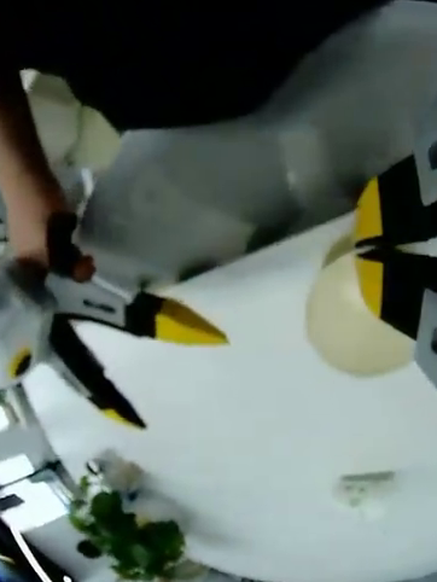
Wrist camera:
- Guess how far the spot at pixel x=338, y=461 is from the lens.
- 11.1 inches
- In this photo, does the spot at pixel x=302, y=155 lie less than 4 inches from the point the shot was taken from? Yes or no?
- no
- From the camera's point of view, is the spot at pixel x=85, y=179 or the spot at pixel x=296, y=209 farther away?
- the spot at pixel x=85, y=179
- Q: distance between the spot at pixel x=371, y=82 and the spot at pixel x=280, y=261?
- 8.2 inches
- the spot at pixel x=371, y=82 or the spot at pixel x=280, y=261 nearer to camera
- the spot at pixel x=371, y=82
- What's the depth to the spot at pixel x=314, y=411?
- 11.4 inches
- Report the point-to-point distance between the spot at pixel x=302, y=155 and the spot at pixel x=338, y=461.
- 15.6 inches
